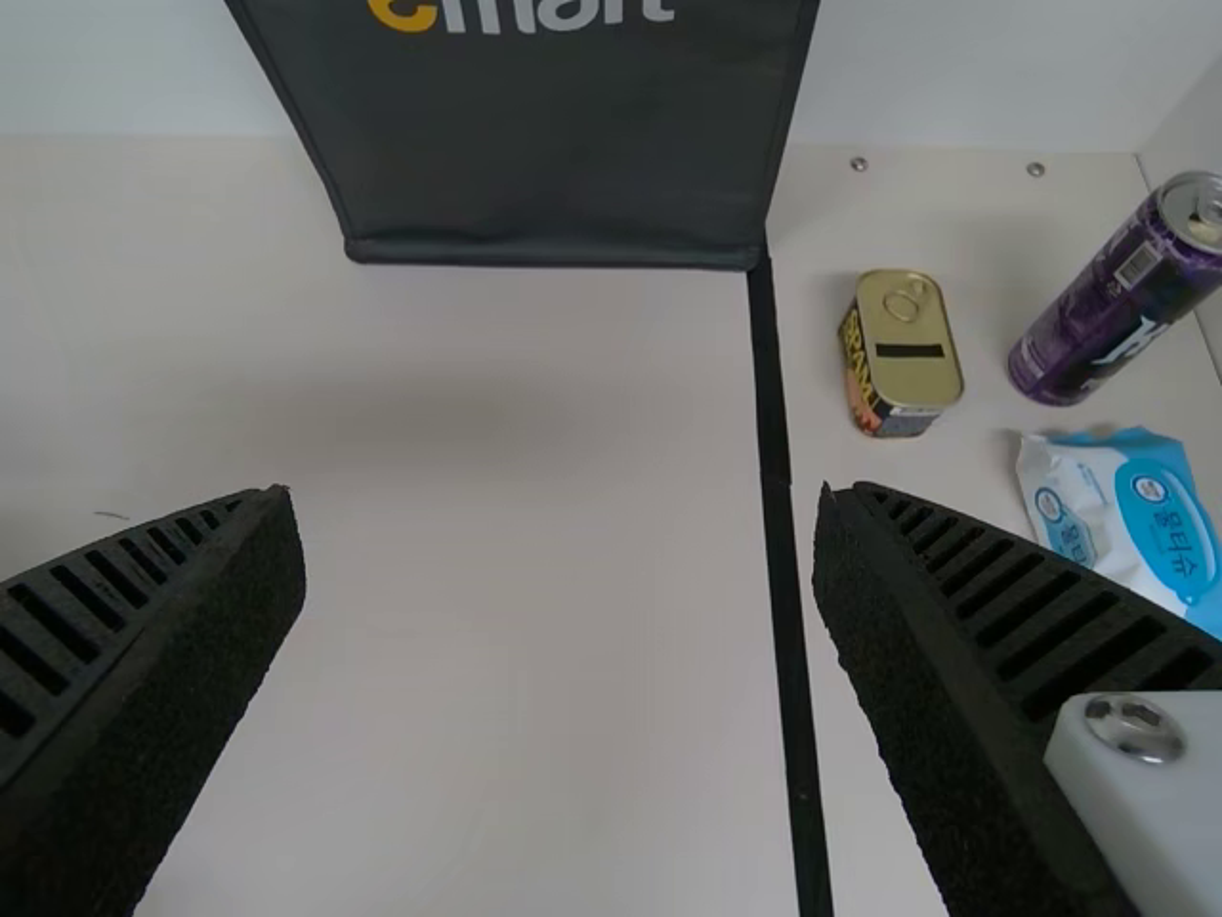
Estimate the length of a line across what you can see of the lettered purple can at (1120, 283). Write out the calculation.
Real size: about 5.3 cm
Endpoints: (1094, 259), (1167, 326)
Size in pixels = sqrt((1167 - 1094)^2 + (326 - 259)^2) = 99 px
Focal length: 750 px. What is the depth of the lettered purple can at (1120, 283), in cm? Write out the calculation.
Distance from the camera = focal length * real size / size in pixels = 750 * 5.3 / 99 = 40.2 cm
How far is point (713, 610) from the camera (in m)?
0.44
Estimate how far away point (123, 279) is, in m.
0.53
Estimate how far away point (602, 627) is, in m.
0.43
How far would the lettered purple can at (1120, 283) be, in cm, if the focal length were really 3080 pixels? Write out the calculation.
Distance from the camera = focal length * real size / size in pixels = 3080 * 5.3 / 99 = 164.9 cm
